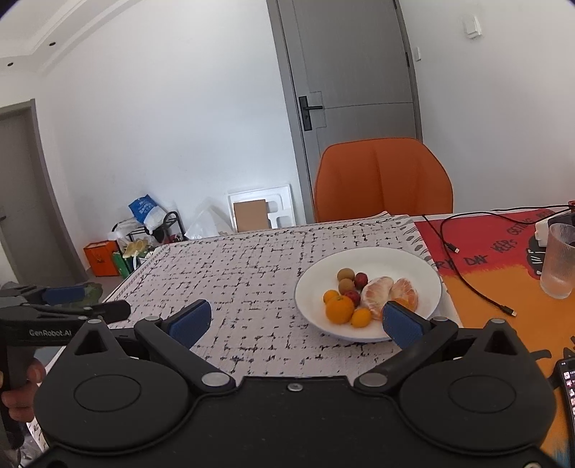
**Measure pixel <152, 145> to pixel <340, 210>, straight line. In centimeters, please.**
~169.5 centimeters

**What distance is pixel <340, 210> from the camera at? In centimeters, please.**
~83.5 centimeters

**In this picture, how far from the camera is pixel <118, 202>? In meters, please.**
~2.018 meters

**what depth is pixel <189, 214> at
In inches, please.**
~79.4 inches

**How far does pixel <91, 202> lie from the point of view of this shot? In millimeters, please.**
~2028 millimeters

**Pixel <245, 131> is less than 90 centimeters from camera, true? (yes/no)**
no

